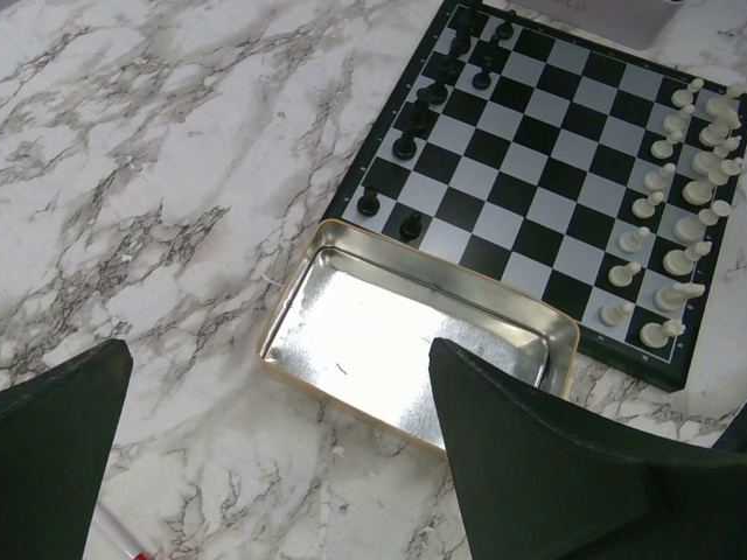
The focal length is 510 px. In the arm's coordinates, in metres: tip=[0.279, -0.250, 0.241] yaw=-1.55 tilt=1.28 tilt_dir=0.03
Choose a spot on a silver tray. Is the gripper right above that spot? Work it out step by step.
Silver tray: pixel (375, 296)
Going straight down, the gripper lands at: (300, 440)
Gap right in the image ≈ 0.058 m
Gap up in the image ≈ 0.103 m
Image right, in the arm's axes = (cos(yaw), sin(yaw)) = (cos(-1.55), sin(-1.55)) = (0.021, -1.000)
Image up, in the arm's axes = (-sin(yaw), cos(yaw)) = (1.000, 0.021)
Move = gap right × image right + gap up × image up = 0.058 × (0.021, -1.000) + 0.103 × (1.000, 0.021) = (0.104, -0.056) m
Target = tip + move = (0.279, -0.250) + (0.104, -0.056) = (0.383, -0.306) m
Length of the move = √(0.104² + (-0.056)²) = 0.118 m
Lined up (within 0.02 m)? 0.118 ≥ 0.02, so no
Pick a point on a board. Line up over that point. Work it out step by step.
Board: pixel (529, 166)
Going straight down, the gripper lands at: (300, 440)
Gap right in the image ≈ 0.189 m
Gap up in the image ≈ 0.209 m
Image right, in the arm's axes = (cos(yaw), sin(yaw)) = (cos(-1.55), sin(-1.55)) = (0.021, -1.000)
Image up, in the arm's axes = (-sin(yaw), cos(yaw)) = (1.000, 0.021)
Move = gap right × image right + gap up × image up = 0.189 × (0.021, -1.000) + 0.209 × (1.000, 0.021) = (0.213, -0.185) m
Target = tip + move = (0.279, -0.250) + (0.213, -0.185) = (0.492, -0.435) m
Length of the move = √(0.213² + (-0.185)²) = 0.282 m
Lined up before moving (within 0.02 m)? 0.282 ≥ 0.02, so no
